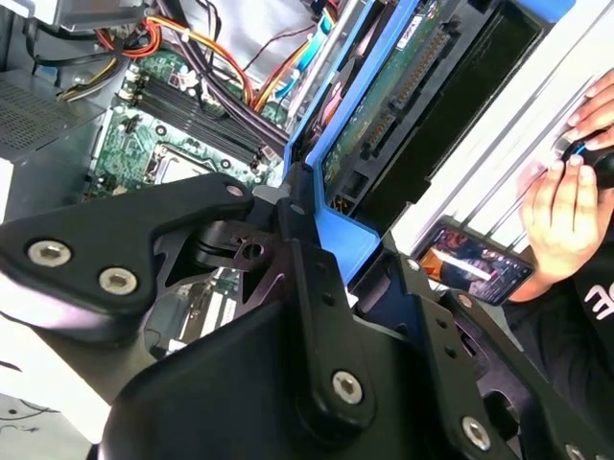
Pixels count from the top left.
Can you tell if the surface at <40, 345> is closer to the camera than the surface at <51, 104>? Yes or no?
yes

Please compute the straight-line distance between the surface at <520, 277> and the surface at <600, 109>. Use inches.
9.0

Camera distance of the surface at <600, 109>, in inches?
15.0

